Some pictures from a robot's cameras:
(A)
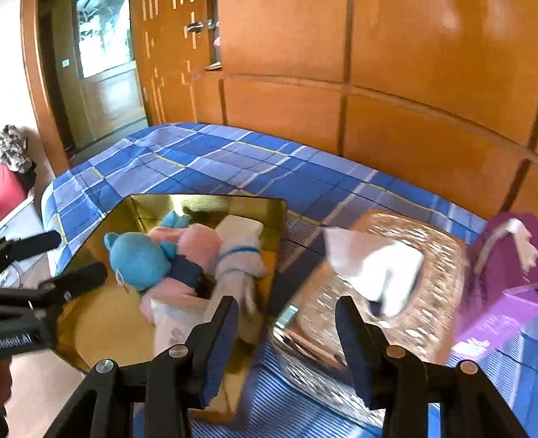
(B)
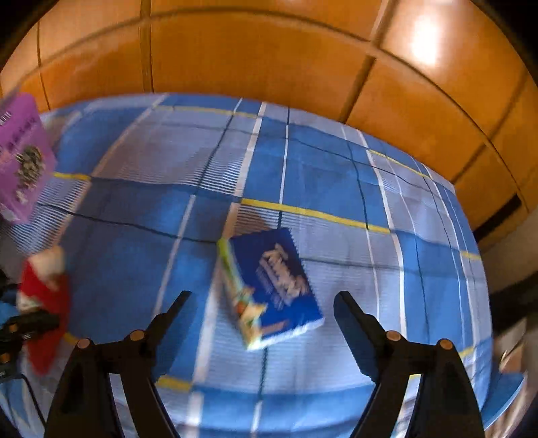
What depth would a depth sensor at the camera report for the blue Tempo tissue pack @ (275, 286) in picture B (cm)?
Depth: 12.3 centimeters.

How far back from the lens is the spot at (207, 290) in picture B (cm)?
It's about 13.9 centimeters away.

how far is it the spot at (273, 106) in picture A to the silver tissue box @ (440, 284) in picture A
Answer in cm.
Around 57.4 centimeters, point to point.

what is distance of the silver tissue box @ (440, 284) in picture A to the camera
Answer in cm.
Around 15.4 centimeters.

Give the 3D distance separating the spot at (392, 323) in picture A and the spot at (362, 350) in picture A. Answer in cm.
~8.4 centimeters

